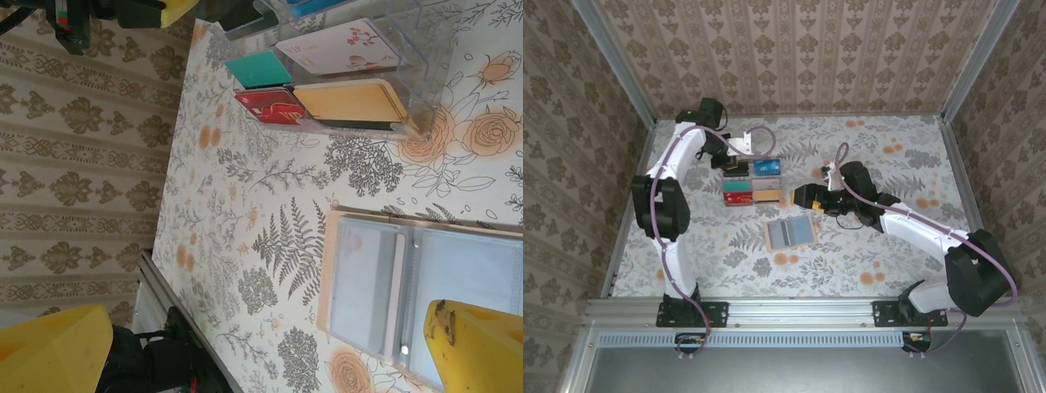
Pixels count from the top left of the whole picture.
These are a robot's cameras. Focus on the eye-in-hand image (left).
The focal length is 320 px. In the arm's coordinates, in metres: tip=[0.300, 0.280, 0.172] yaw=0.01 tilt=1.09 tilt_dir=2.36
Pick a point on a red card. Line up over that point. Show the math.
Red card: at (269, 104)
Spot straight below the gripper: (477, 294)
Offset right in the picture ≈ -0.138 m
Offset up in the picture ≈ 0.172 m
Picture right, in the arm's axes = (cos(yaw), sin(yaw)) = (cos(0.01), sin(0.01)) = (1.000, 0.010)
Picture up, in the arm's axes = (-sin(yaw), cos(yaw)) = (-0.010, 1.000)
Move = offset right × picture right + offset up × picture up = -0.138 × (1.000, 0.010) + 0.172 × (-0.010, 1.000) = (-0.140, 0.171) m
Goal = tip + move = (0.300, 0.280) + (-0.140, 0.171) = (0.160, 0.451) m
Distance to move = √((-0.140)² + 0.171²) = 0.221 m
Already lined up (within 0.02 m)? 0.221 ≥ 0.02, so no
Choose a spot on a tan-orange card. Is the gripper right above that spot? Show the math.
Tan-orange card: at (351, 100)
Spot straight below the gripper: (477, 294)
Offset right in the picture ≈ -0.046 m
Offset up in the picture ≈ 0.131 m
Picture right, in the arm's axes = (cos(yaw), sin(yaw)) = (cos(0.01), sin(0.01)) = (1.000, 0.010)
Picture up, in the arm's axes = (-sin(yaw), cos(yaw)) = (-0.010, 1.000)
Move = offset right × picture right + offset up × picture up = -0.046 × (1.000, 0.010) + 0.131 × (-0.010, 1.000) = (-0.047, 0.131) m
Goal = tip + move = (0.300, 0.280) + (-0.047, 0.131) = (0.253, 0.411) m
Distance to move = √((-0.047)² + 0.131²) = 0.139 m
Lined up (within 0.02 m)? 0.139 ≥ 0.02, so no
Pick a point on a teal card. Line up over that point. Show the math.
Teal card: at (257, 68)
Spot straight below the gripper: (477, 294)
Offset right in the picture ≈ -0.127 m
Offset up in the picture ≈ 0.197 m
Picture right, in the arm's axes = (cos(yaw), sin(yaw)) = (cos(0.01), sin(0.01)) = (1.000, 0.010)
Picture up, in the arm's axes = (-sin(yaw), cos(yaw)) = (-0.010, 1.000)
Move = offset right × picture right + offset up × picture up = -0.127 × (1.000, 0.010) + 0.197 × (-0.010, 1.000) = (-0.129, 0.196) m
Goal = tip + move = (0.300, 0.280) + (-0.129, 0.196) = (0.171, 0.476) m
Distance to move = √((-0.129)² + 0.196²) = 0.235 m
Already lined up (within 0.02 m)? 0.235 ≥ 0.02, so no
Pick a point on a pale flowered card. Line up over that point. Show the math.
Pale flowered card: at (340, 45)
Spot straight below the gripper: (477, 294)
Offset right in the picture ≈ -0.034 m
Offset up in the picture ≈ 0.159 m
Picture right, in the arm's axes = (cos(yaw), sin(yaw)) = (cos(0.01), sin(0.01)) = (1.000, 0.010)
Picture up, in the arm's axes = (-sin(yaw), cos(yaw)) = (-0.010, 1.000)
Move = offset right × picture right + offset up × picture up = -0.034 × (1.000, 0.010) + 0.159 × (-0.010, 1.000) = (-0.036, 0.159) m
Goal = tip + move = (0.300, 0.280) + (-0.036, 0.159) = (0.264, 0.439) m
Distance to move = √((-0.036)² + 0.159²) = 0.163 m
Already lined up (within 0.02 m)? 0.163 ≥ 0.02, so no
